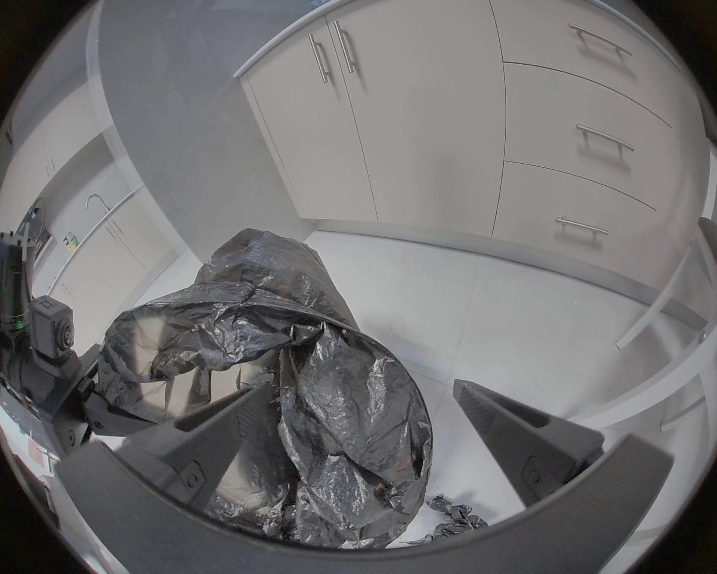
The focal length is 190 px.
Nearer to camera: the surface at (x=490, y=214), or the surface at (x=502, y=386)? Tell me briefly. The surface at (x=502, y=386), by the look of it.
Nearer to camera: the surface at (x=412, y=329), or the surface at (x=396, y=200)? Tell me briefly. The surface at (x=412, y=329), by the look of it.
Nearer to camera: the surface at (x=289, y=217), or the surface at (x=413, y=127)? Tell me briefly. The surface at (x=413, y=127), by the look of it.
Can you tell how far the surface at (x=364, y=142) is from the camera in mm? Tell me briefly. It's roughly 473 millimetres from the lens.
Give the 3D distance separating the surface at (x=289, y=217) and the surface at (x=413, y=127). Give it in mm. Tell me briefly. Approximately 637 millimetres.
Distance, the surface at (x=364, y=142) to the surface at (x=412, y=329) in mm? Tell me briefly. About 537 millimetres, straight-line.
